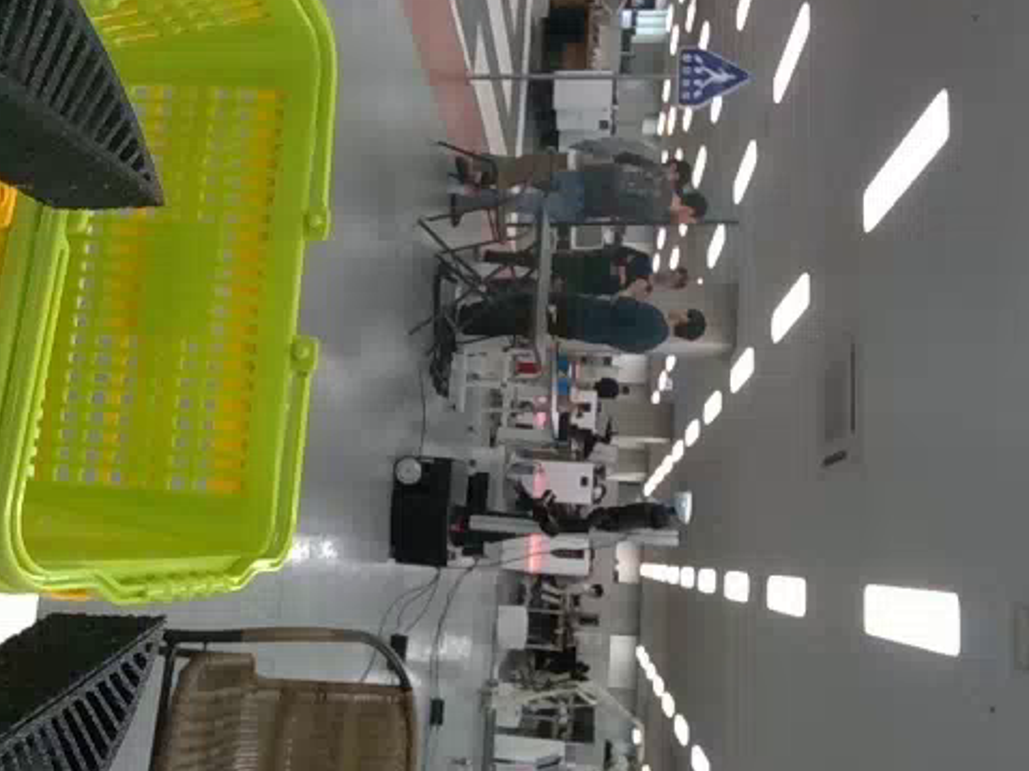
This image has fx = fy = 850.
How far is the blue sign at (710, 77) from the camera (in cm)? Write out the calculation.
True size ≈ 47.7 cm
Edges: (679, 77), (748, 77)
Apparent size = 748 - 679 = 69 px
Depth = focal length · true size / apparent size = 850 · 47.7 / 69 = 587.6 cm
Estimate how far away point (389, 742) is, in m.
1.856
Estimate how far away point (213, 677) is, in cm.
158.1
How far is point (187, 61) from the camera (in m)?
0.547
